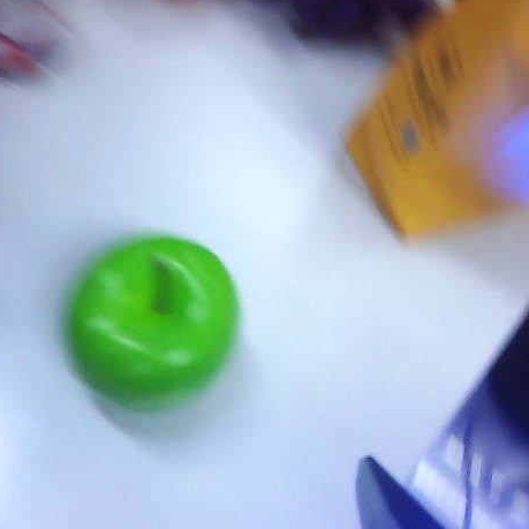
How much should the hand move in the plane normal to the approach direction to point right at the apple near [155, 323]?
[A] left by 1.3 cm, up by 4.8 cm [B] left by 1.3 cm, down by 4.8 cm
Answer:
B
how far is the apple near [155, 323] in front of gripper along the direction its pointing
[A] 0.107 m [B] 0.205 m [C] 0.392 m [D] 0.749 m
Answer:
A
